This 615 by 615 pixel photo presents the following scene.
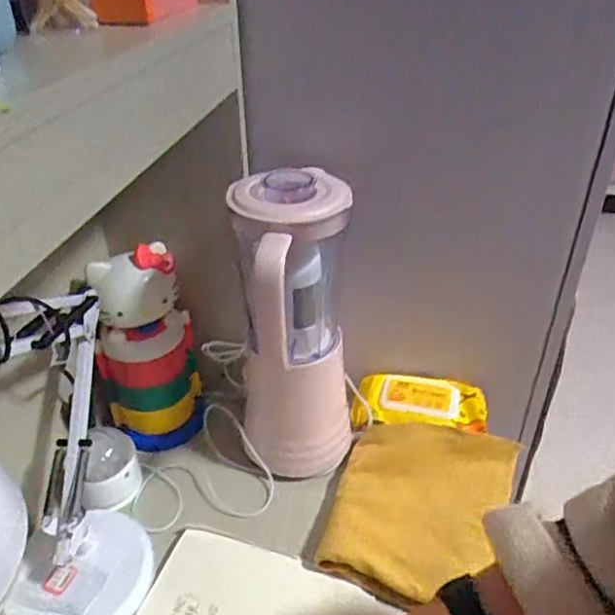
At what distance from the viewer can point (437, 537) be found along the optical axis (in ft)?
2.00

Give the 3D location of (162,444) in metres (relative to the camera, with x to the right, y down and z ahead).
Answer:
(-0.183, 0.173, 0.743)

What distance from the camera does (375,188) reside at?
0.72m

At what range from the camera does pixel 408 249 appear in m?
0.77

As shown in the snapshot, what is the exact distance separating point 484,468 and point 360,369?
245 mm

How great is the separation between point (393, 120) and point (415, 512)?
418 mm

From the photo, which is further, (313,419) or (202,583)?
(313,419)

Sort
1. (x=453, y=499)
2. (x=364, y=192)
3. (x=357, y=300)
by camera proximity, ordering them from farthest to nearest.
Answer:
1. (x=357, y=300)
2. (x=364, y=192)
3. (x=453, y=499)

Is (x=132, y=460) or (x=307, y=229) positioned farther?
(x=132, y=460)

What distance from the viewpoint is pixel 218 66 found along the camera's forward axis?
0.55m

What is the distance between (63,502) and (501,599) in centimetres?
40.9

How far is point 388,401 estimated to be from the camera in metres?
0.74

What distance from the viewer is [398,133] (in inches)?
23.43

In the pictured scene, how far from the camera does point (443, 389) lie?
0.75 m

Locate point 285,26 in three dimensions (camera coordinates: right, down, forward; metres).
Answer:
(-0.021, -0.266, 0.554)

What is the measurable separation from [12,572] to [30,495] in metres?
0.30

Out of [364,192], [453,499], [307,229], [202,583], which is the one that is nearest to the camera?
[307,229]

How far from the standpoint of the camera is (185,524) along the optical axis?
662mm

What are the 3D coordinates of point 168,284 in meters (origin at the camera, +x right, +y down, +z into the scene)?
(-0.161, -0.027, 0.681)

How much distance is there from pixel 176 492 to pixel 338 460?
0.645ft

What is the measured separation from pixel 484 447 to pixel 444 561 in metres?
0.16

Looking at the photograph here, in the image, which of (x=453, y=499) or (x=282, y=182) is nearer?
(x=282, y=182)

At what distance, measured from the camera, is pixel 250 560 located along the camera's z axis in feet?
2.00
